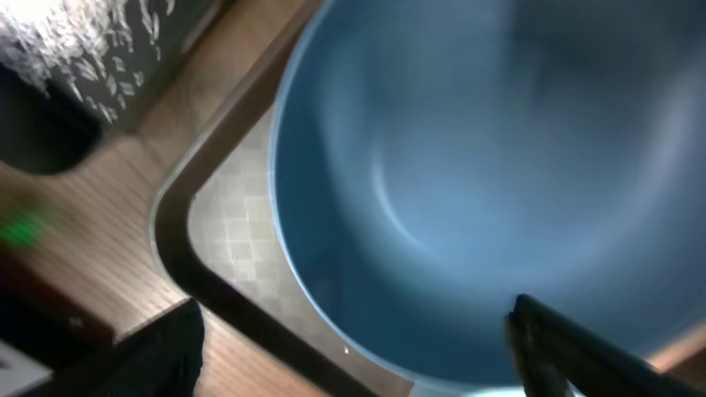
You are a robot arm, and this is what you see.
Wrist camera up/down from the tool axis toward the dark-blue dish seen at (485, 165): Up
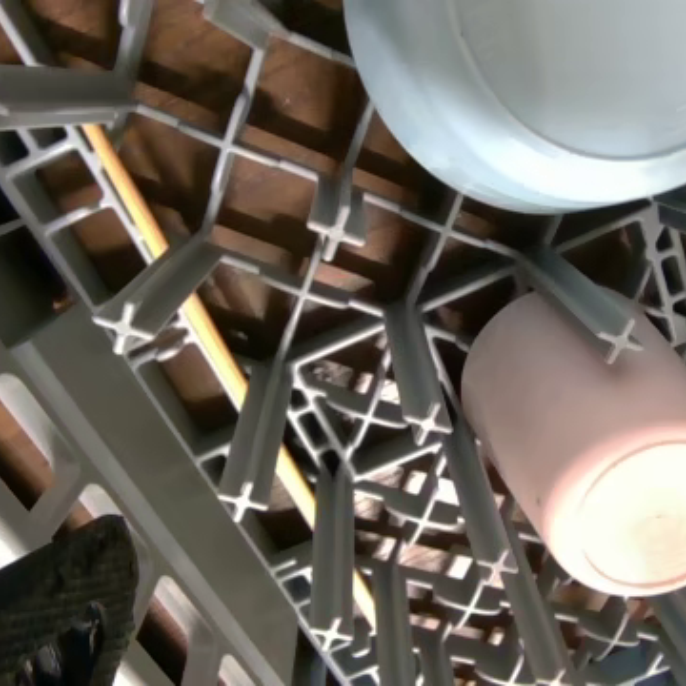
Wrist camera up/down from the tool axis toward the light-blue bowl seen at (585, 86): Up
